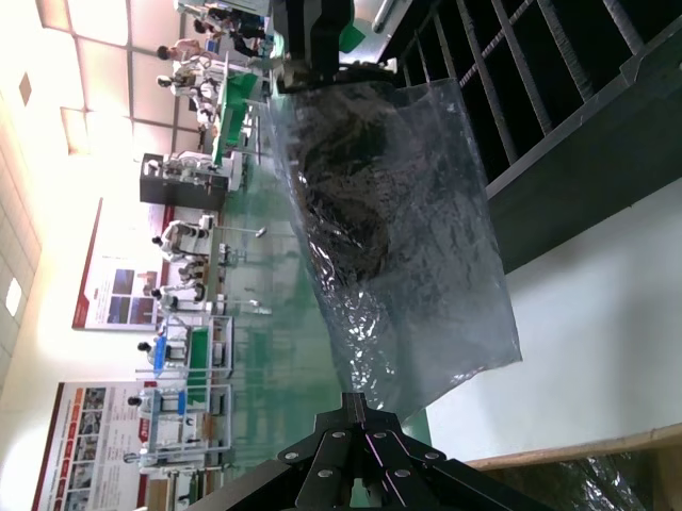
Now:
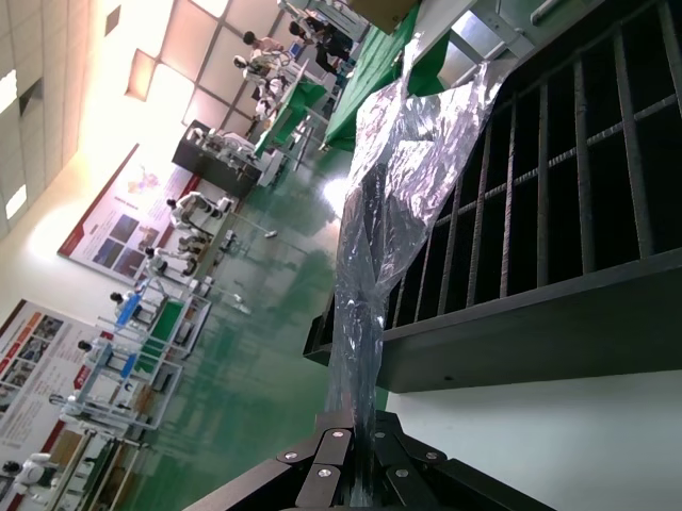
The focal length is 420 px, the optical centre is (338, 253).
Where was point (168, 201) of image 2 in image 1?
[153, 240]
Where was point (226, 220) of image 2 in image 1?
[214, 236]
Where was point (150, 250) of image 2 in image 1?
[156, 292]
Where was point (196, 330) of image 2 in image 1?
[229, 347]
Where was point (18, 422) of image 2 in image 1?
[105, 490]
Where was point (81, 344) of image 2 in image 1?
[131, 401]
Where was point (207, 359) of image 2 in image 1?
[249, 369]
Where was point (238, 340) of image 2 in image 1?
[270, 340]
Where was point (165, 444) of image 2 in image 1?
[244, 458]
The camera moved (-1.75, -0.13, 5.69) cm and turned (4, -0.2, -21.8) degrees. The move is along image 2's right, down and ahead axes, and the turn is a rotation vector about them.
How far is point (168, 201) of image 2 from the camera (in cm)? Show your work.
Match in image 1: (153, 240)
Lens distortion: small
Corrected for the turn = (153, 240) rotated by (-4, 0.2, 21.8) degrees = (168, 202)
Disparity in y = 202 - 201 = 1 px, too small to triangulate
Depth by eye ~ 677.9 cm
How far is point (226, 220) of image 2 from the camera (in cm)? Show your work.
Match in image 1: (214, 236)
Lens distortion: small
Corrected for the turn = (214, 236) rotated by (-4, 0.2, 21.8) degrees = (226, 220)
Disparity in x = 226 - 226 = 0 px, too small to triangulate
Depth by eye ~ 470.4 cm
